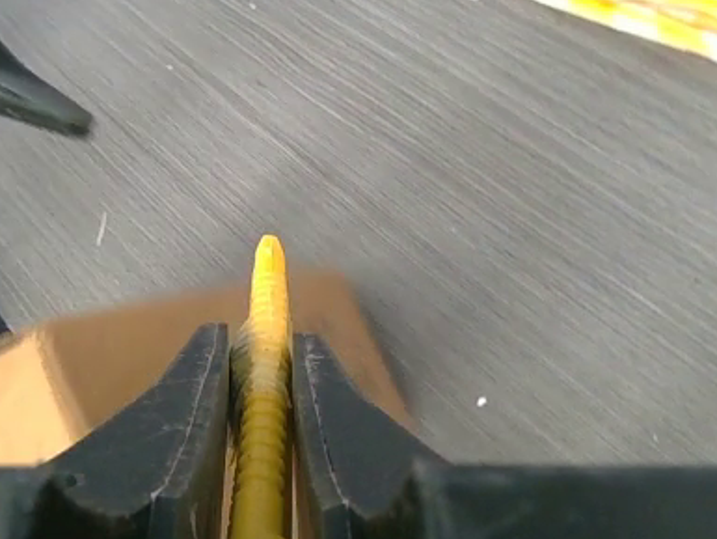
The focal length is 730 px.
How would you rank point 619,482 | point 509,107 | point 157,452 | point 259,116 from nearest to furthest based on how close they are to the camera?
point 619,482, point 157,452, point 509,107, point 259,116

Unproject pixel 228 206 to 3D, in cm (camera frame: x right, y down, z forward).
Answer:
(-8.5, -4.1, 46.7)

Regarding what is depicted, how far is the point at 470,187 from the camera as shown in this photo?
1.380 ft

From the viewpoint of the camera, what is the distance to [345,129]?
0.453m

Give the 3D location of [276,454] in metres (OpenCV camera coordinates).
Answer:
(-0.012, 0.027, 0.108)

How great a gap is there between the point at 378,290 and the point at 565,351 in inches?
4.13

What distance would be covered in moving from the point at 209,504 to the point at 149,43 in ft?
1.633

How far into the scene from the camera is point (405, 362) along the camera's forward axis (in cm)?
40.9

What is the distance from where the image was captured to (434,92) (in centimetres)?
44.1

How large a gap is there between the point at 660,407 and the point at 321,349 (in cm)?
28.9

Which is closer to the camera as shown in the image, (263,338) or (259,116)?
(263,338)

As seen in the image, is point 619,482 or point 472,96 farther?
point 472,96

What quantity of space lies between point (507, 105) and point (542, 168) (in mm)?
44

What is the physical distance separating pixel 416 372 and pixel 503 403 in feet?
0.159

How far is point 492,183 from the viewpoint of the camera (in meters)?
0.418

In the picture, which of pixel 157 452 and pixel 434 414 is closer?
pixel 157 452

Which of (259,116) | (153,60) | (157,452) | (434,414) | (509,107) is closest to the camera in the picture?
(157,452)

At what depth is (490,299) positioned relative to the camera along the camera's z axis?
0.403 m

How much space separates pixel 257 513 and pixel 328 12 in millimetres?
431

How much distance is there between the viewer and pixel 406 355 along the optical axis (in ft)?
1.345

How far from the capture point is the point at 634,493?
0.035 m

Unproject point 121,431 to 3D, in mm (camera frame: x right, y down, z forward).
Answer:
(-28, 20, 85)

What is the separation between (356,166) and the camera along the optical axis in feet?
1.461
